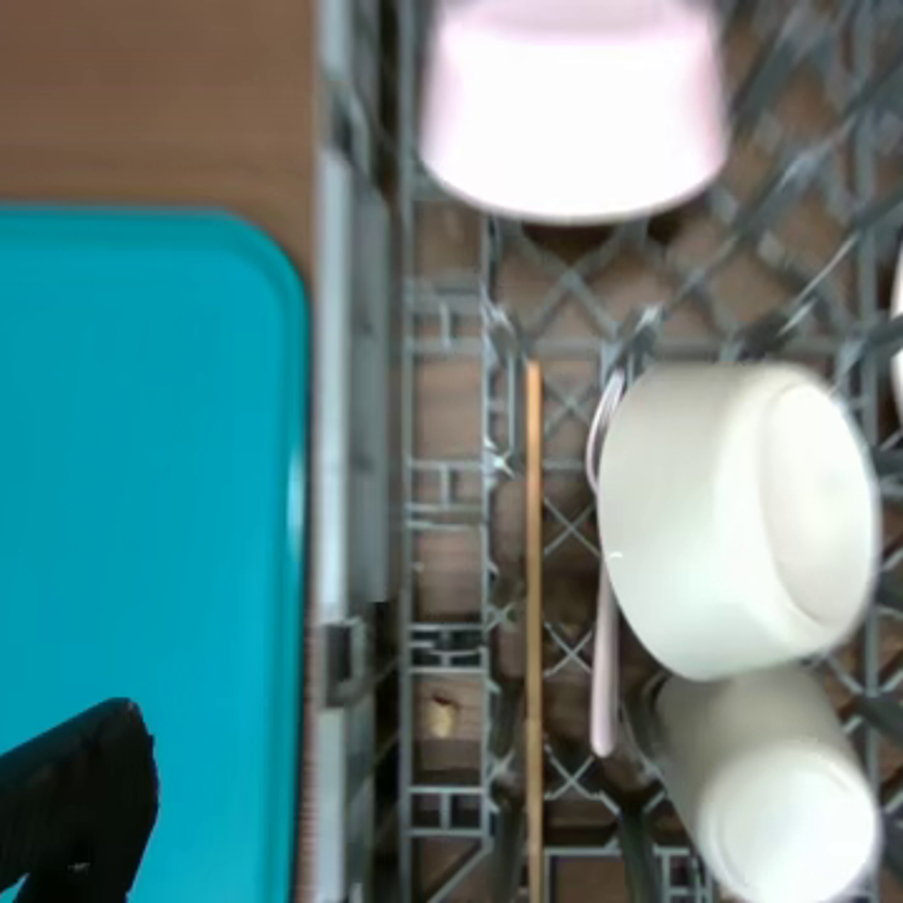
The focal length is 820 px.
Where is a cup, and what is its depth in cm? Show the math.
Location: (736, 467)
Edge pixels: (738, 364), (738, 673)
Size in the image = 673 - 364 = 309 px
True size ≈ 10.2 cm
Distance from the camera = focal length × true size / size in the image = 820 × 10.2 / 309 = 27.1 cm
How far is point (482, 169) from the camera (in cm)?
27.0
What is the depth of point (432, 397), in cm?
37.6
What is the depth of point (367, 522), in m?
0.311
